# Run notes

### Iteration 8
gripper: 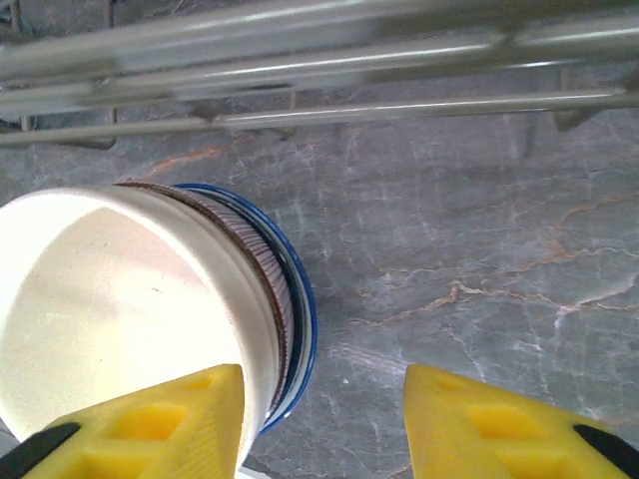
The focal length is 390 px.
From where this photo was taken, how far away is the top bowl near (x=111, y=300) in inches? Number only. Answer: 6.6
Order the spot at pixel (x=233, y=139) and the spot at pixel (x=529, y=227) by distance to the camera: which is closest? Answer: spot at pixel (x=529, y=227)
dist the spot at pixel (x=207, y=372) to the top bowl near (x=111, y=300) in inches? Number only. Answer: 4.2

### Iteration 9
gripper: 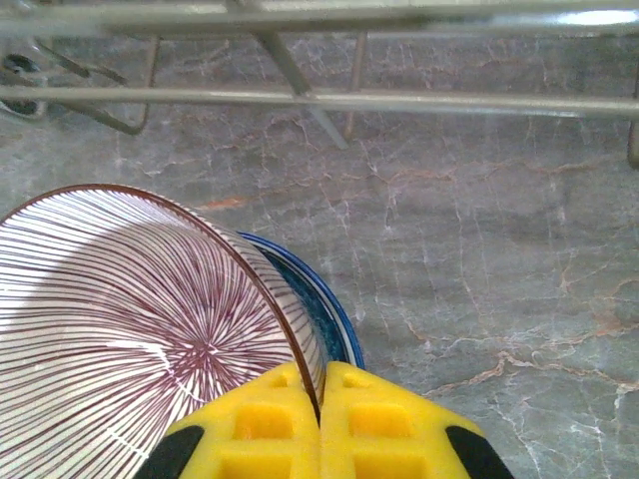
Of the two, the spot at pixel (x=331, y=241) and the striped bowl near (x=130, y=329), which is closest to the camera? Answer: striped bowl near (x=130, y=329)
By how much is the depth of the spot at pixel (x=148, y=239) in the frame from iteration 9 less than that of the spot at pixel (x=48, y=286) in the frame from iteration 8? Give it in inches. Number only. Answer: 1.3

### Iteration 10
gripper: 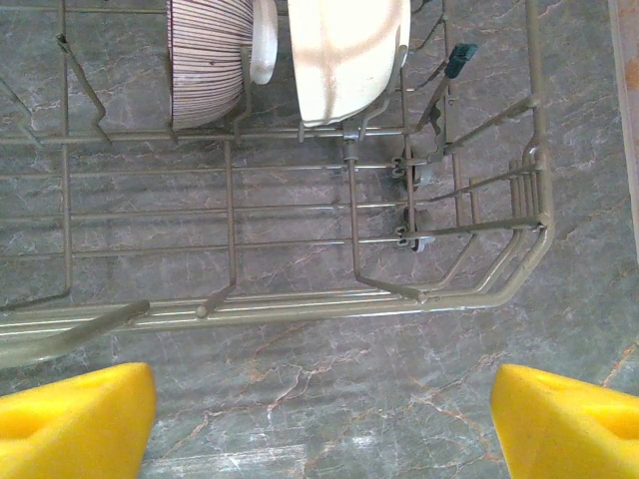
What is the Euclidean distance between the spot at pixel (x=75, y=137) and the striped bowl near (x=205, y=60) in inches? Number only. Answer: 6.0
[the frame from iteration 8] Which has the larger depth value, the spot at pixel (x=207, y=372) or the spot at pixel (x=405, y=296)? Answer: spot at pixel (x=405, y=296)

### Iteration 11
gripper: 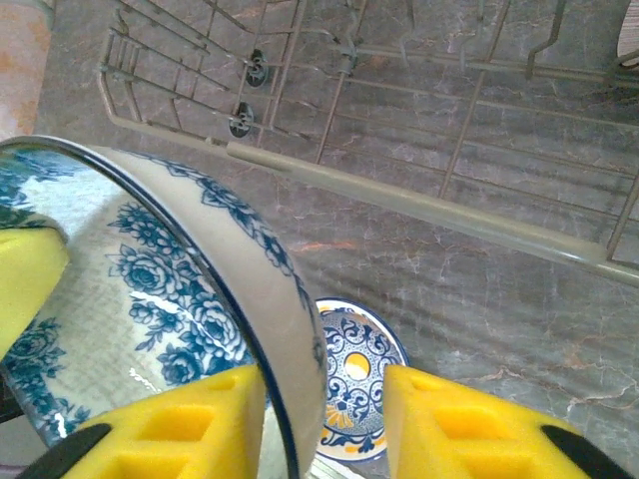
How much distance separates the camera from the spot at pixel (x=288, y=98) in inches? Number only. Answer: 15.2

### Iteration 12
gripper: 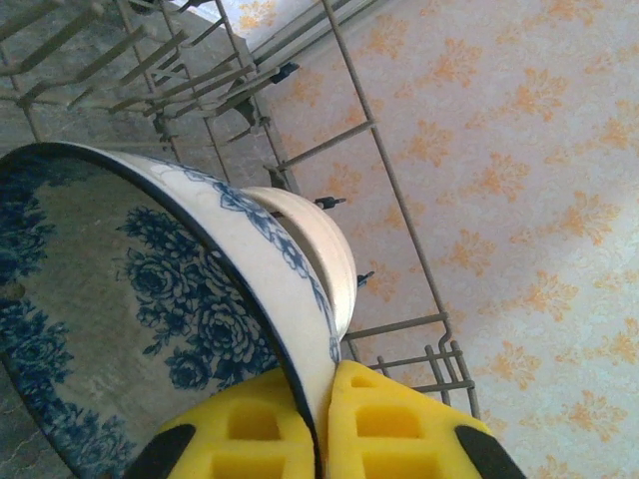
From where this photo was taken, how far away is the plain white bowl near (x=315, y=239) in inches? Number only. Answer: 7.5
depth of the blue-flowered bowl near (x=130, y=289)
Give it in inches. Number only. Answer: 5.1
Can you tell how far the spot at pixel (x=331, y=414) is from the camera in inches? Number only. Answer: 2.7
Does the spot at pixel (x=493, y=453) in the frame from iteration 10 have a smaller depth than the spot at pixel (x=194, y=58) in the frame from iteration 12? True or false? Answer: true
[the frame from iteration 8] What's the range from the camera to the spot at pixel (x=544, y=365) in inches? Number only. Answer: 7.2
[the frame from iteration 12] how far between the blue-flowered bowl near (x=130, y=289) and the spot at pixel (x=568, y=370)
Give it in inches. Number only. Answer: 18.9
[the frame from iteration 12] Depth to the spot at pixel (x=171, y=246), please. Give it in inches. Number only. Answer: 4.7
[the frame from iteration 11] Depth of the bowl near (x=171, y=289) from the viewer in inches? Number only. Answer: 5.5
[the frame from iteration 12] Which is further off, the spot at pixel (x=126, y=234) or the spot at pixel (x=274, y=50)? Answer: spot at pixel (x=274, y=50)
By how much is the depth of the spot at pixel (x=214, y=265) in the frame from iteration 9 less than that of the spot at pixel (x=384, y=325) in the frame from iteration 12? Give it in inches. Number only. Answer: 16.1
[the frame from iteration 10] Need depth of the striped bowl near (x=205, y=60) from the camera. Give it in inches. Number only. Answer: 7.6
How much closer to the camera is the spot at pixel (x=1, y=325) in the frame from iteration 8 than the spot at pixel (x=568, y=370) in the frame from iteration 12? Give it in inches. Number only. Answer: 11.3
